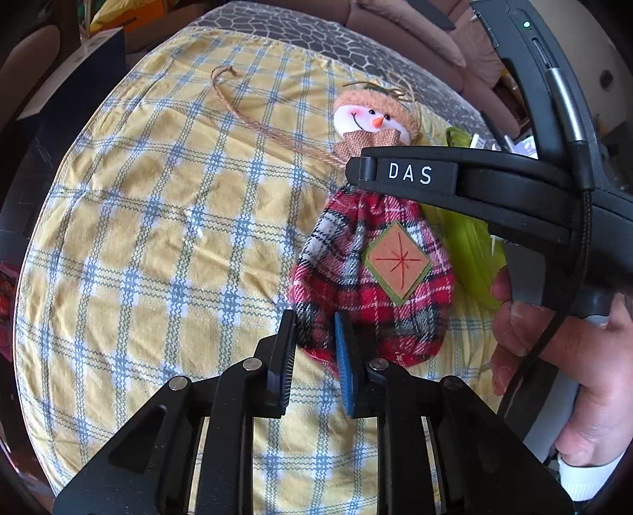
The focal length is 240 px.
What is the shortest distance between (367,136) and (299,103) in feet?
0.268

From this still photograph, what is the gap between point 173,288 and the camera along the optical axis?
11.3 centimetres

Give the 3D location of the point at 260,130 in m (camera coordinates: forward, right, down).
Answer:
(0.166, -0.041, -0.096)

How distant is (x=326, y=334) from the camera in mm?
115

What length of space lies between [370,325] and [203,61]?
0.278 m

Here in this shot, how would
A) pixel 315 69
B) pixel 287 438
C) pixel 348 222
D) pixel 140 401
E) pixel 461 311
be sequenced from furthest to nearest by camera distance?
pixel 315 69 → pixel 461 311 → pixel 348 222 → pixel 287 438 → pixel 140 401

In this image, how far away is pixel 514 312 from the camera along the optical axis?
2.94 inches

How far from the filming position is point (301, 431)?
114 millimetres

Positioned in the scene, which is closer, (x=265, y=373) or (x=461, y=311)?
(x=265, y=373)

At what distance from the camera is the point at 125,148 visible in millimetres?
118

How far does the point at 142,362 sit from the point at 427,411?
13.0 centimetres

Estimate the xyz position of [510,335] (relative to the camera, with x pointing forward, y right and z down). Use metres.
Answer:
(0.077, 0.085, 0.034)

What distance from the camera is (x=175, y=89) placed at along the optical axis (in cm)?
14.7

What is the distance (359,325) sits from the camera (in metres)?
0.132

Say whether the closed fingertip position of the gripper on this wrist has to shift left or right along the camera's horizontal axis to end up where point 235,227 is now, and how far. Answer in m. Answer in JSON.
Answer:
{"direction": "left", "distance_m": 0.046}

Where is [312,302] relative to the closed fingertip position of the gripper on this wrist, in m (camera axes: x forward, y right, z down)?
(-0.010, -0.001, -0.012)

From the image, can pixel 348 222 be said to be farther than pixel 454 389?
Yes

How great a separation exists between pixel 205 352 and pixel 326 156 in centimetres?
16.1

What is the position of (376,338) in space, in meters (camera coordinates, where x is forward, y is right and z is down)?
(0.124, 0.034, 0.045)

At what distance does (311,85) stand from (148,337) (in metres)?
0.261

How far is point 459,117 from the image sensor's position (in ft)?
1.293

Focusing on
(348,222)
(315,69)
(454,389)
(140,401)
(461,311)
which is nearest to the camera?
(454,389)

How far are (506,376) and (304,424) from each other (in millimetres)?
110

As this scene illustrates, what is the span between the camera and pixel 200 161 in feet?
0.458

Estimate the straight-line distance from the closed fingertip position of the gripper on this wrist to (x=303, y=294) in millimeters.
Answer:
18

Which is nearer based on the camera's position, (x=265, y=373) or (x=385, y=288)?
(x=265, y=373)

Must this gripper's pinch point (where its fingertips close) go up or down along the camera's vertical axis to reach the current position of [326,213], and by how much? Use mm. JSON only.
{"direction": "up", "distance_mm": 60}
